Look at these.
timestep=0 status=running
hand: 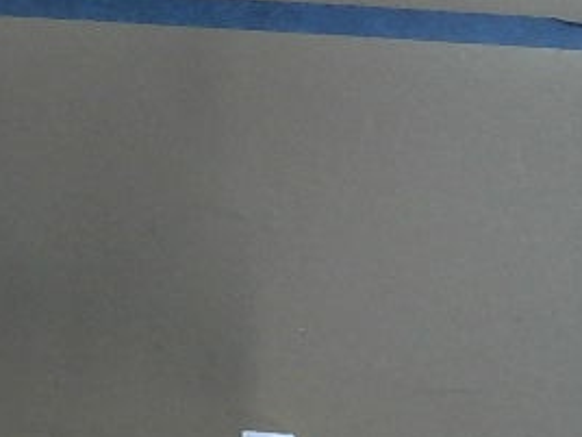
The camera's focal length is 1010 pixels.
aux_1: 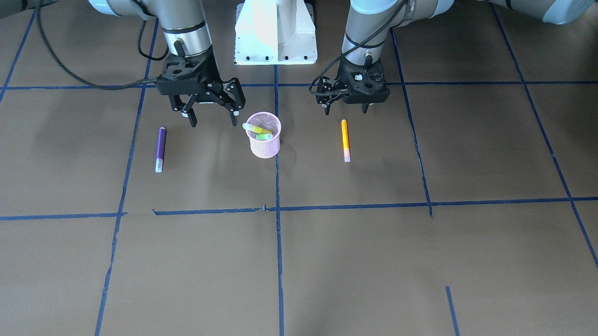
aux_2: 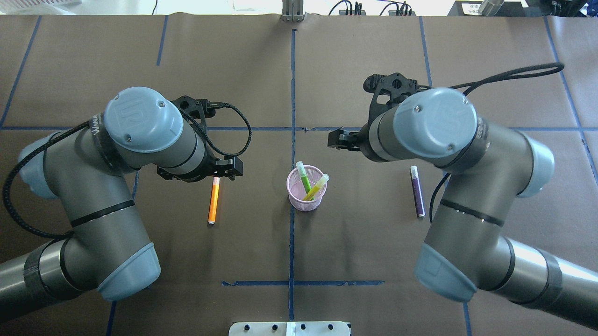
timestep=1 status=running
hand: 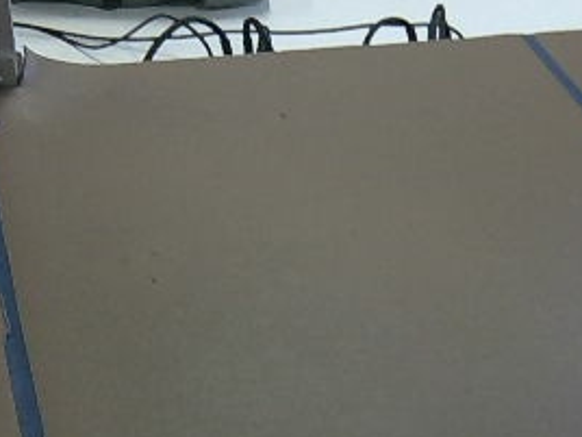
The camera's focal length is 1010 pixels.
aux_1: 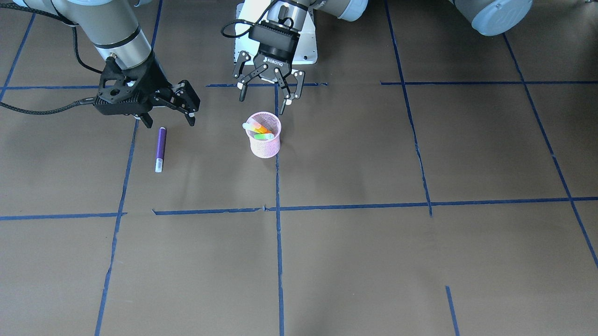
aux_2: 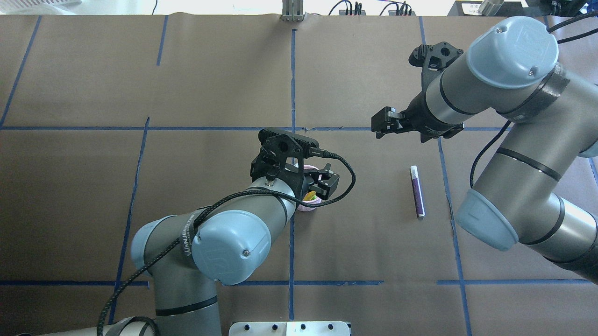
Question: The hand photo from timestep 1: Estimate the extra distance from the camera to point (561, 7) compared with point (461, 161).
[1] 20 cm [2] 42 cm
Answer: [2] 42 cm

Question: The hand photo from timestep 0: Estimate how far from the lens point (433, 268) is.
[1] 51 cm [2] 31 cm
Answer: [2] 31 cm

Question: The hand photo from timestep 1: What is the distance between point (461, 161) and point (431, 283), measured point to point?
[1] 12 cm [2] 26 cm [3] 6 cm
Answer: [1] 12 cm

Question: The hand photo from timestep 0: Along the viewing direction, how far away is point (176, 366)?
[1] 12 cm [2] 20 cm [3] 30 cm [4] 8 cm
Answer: [3] 30 cm

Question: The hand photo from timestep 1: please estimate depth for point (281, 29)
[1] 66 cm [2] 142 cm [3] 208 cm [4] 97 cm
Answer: [4] 97 cm

